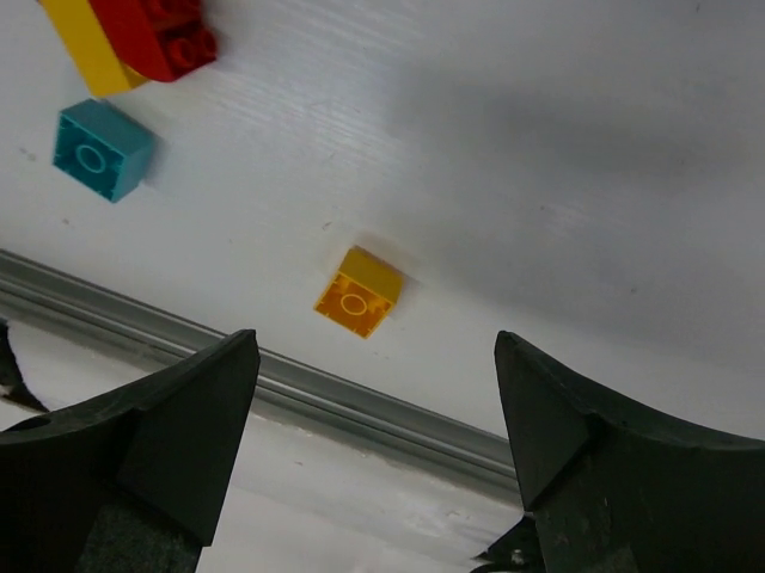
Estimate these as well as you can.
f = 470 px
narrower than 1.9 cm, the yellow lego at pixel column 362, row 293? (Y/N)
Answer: N
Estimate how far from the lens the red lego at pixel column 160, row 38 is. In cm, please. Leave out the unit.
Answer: 16
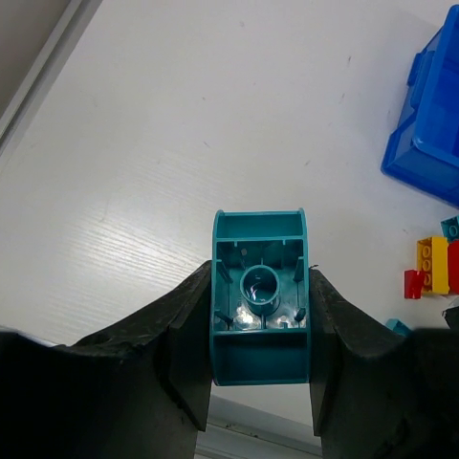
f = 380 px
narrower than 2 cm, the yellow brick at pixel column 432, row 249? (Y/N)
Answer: N
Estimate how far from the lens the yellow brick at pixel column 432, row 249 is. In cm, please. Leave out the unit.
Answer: 42
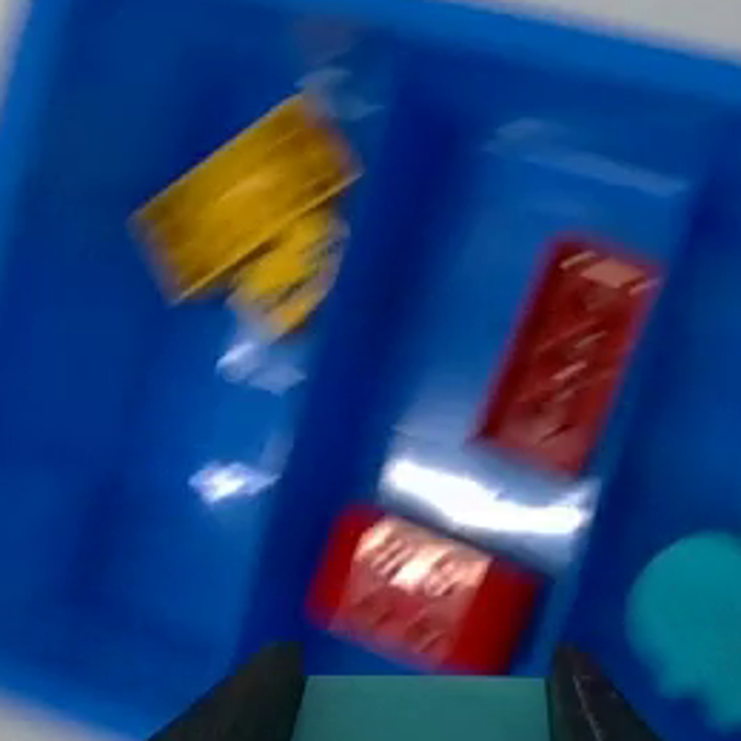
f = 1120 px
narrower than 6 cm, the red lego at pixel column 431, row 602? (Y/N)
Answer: Y
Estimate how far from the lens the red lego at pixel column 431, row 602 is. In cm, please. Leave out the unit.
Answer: 31
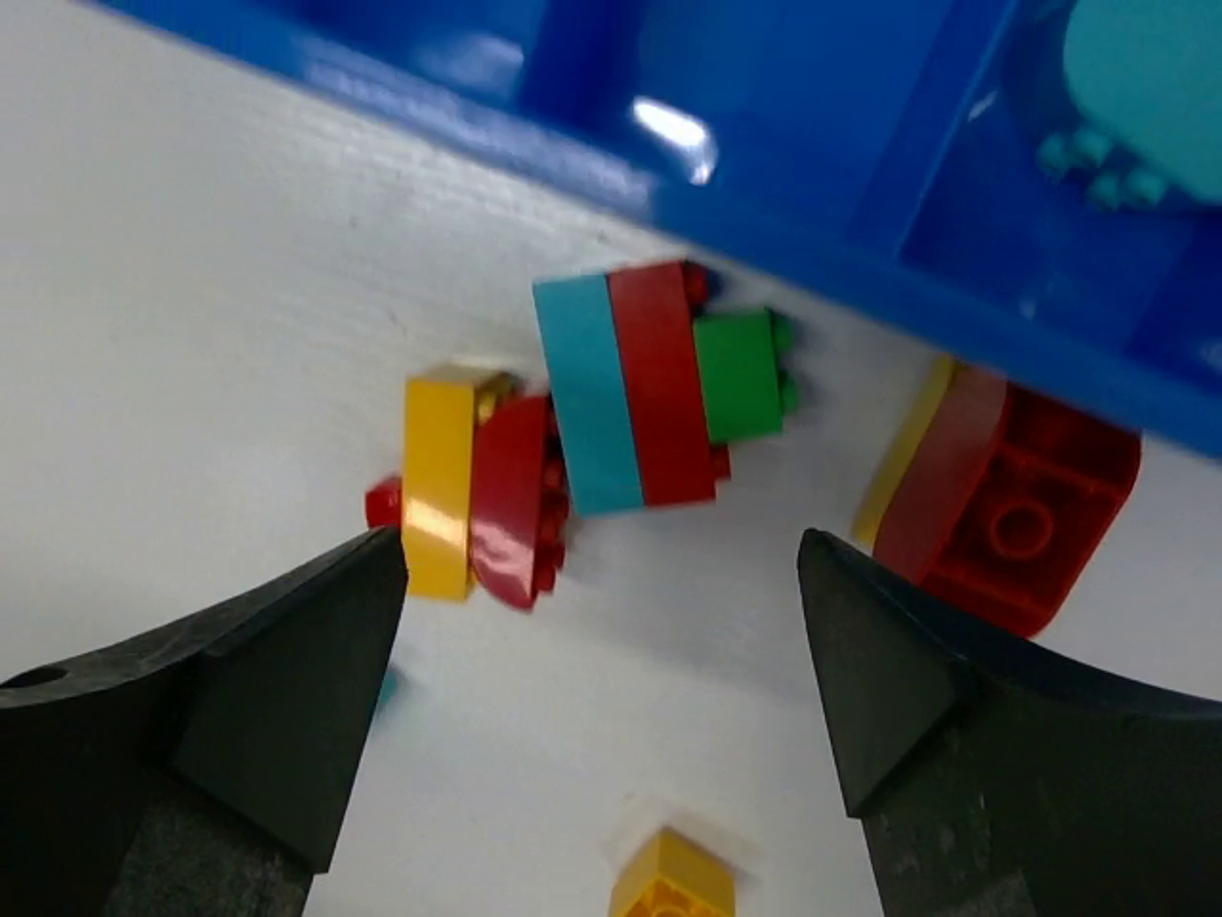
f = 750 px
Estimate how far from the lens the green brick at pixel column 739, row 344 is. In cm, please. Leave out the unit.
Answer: 19
